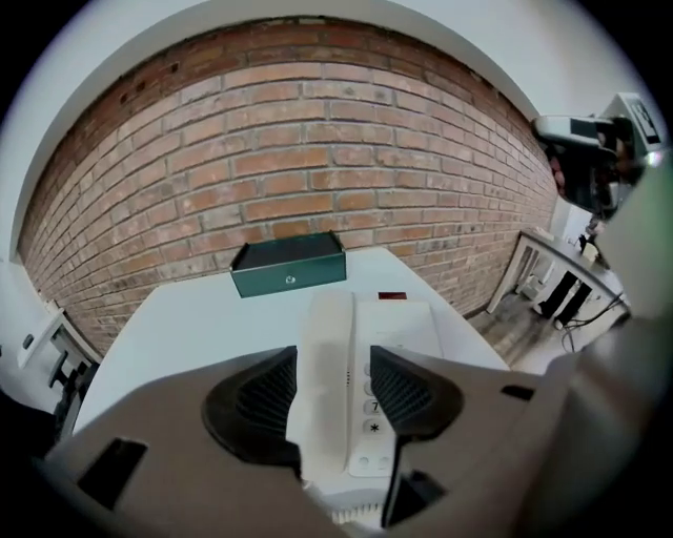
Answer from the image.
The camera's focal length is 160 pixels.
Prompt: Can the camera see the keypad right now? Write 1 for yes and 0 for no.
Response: 1

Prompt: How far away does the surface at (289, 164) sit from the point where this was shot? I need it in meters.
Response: Estimated at 0.342 m.

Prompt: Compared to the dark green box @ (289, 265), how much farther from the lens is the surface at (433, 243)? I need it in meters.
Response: 0.248 m, approximately.

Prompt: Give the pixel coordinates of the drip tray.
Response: No drip tray in view, so I can't say.

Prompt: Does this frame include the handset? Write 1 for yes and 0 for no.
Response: 1

